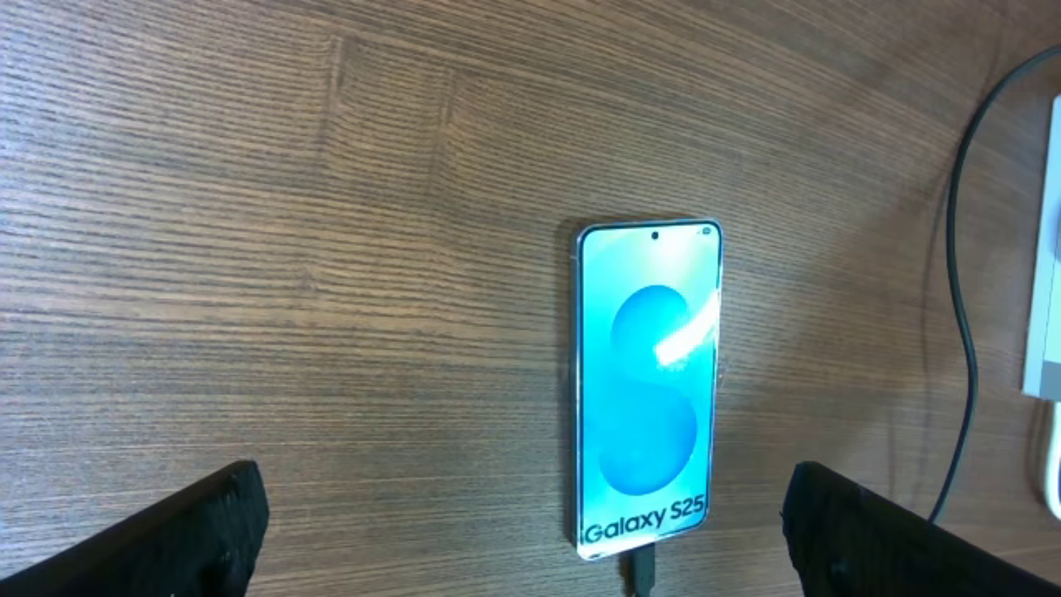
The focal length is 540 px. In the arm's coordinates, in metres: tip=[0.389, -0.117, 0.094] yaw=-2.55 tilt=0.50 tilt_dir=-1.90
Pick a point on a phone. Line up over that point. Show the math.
Phone: at (647, 262)
Where the gripper would land: (408, 349)
Gap right in the image ≈ 0.094 m
Gap up in the image ≈ 0.029 m
Image right, in the arm's axes = (cos(yaw), sin(yaw)) = (cos(-2.55), sin(-2.55)) = (-0.830, -0.558)
Image up, in the arm's axes = (-sin(yaw), cos(yaw)) = (0.558, -0.830)
Move = gap right · image right + gap up · image up = 0.094 · (-0.830, -0.558) + 0.029 · (0.558, -0.830) = (-0.062, -0.077) m
Target = tip + move = (0.389, -0.117) + (-0.062, -0.077) = (0.327, -0.194) m
Length of the move = √((-0.062)² + (-0.077)²) = 0.099 m
Lined up already (within 0.02 m)? 0.099 ≥ 0.02, so no
